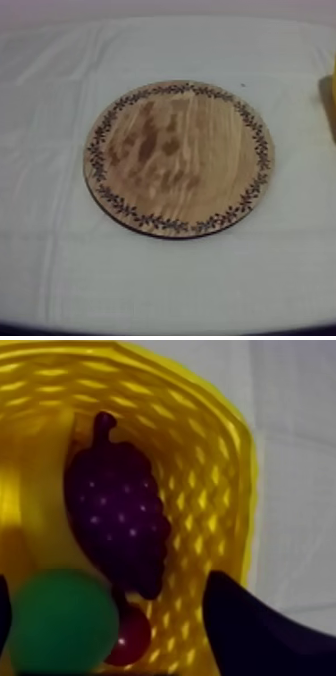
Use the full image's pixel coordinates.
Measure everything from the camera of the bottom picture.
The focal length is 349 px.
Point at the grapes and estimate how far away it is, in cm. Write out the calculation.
Location: (119, 514)
Edges: (93, 438), (142, 596)
Span in the image = sqrt((142 - 93)**2 + (596 - 438)**2) = 165 px
Real span ~ 11.4 cm
Distance from the camera = focal length * real span / span in the image = 349 * 11.4 / 165 = 24.1 cm
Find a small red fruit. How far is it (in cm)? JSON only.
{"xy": [132, 634], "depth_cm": 22.6}
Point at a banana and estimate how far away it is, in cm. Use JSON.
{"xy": [39, 510], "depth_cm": 22.5}
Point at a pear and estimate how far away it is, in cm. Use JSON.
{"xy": [63, 620], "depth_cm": 18.3}
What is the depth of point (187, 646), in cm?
21.2
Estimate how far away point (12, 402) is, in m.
0.208
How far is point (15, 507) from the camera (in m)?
0.241
